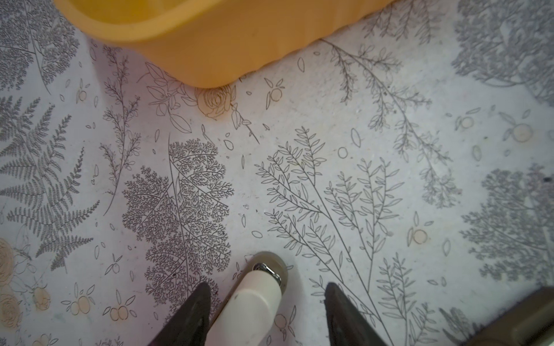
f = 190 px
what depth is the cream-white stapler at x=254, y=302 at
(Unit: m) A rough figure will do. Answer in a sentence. Seen from the camera, the cream-white stapler at x=254, y=302 lies at a depth of 0.09 metres.
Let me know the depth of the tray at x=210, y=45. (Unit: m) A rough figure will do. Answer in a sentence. The tray at x=210, y=45 lies at roughly 0.08 metres from the camera.
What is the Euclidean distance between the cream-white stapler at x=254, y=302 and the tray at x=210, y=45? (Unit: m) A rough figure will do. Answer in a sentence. The direct distance between the cream-white stapler at x=254, y=302 and the tray at x=210, y=45 works out to 0.11 metres.
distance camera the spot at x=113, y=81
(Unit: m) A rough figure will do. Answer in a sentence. The spot at x=113, y=81 lies at roughly 0.15 metres from the camera.
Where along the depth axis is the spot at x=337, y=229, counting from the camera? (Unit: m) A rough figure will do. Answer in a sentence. The spot at x=337, y=229 has a depth from the camera of 0.12 metres.
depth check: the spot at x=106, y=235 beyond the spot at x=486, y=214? Yes
